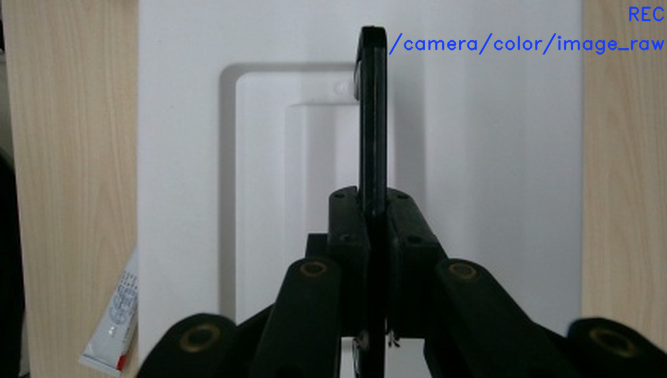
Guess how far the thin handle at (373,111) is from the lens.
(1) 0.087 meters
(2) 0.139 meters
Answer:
(1)
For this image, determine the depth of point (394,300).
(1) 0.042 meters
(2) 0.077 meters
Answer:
(2)
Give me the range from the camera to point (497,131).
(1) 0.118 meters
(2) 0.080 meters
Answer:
(1)
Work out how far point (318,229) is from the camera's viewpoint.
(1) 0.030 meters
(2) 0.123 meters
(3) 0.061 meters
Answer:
(2)
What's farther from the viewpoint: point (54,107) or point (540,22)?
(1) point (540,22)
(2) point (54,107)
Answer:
(2)
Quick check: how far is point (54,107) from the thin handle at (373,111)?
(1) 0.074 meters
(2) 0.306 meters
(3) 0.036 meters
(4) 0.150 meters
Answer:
(2)
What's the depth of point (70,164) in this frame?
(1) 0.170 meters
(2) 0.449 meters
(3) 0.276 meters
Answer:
(3)
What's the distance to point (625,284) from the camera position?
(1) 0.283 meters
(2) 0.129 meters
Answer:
(1)
